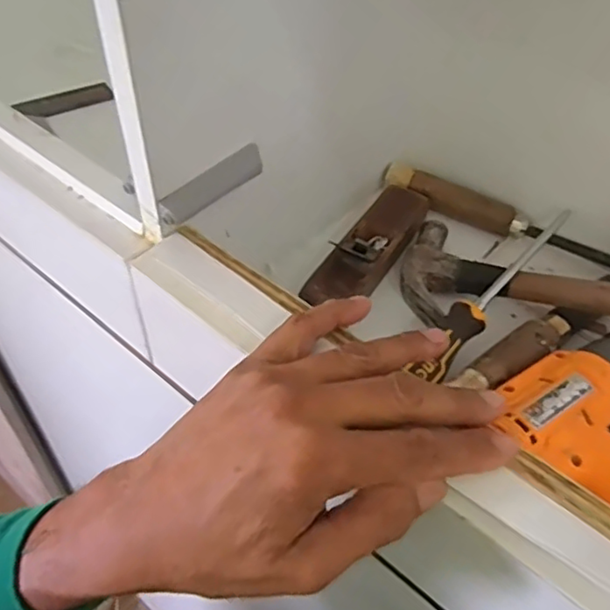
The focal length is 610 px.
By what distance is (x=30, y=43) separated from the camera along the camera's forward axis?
64.4 cm

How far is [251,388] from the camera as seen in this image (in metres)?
0.269

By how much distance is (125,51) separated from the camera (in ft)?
0.932

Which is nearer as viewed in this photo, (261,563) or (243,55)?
(261,563)

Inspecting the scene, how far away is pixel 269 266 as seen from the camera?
473 mm

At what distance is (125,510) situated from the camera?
264 mm

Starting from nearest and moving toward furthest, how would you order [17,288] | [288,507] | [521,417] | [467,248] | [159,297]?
[288,507] < [521,417] < [159,297] < [467,248] < [17,288]

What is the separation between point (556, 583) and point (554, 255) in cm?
31.0

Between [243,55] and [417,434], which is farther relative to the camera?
[243,55]

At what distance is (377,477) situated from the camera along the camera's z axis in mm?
249

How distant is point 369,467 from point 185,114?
21.7 centimetres

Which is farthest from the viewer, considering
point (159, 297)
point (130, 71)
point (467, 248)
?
point (467, 248)

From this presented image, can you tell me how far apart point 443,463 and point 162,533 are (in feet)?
0.390

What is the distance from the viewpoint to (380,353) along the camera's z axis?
0.958 ft

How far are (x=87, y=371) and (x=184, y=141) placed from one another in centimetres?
63.4

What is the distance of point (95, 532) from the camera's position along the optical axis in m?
0.268

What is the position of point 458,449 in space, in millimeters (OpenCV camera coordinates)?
(64, 61, 257)

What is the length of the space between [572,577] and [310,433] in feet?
0.410

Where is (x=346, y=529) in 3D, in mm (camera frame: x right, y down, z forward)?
(17, 91, 250)

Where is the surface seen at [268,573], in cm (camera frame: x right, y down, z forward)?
(-1.4, 10.5, 24.3)

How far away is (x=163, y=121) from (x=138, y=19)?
2.18 inches

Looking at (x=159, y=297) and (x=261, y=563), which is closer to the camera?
(x=261, y=563)

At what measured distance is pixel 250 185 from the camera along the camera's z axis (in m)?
0.422
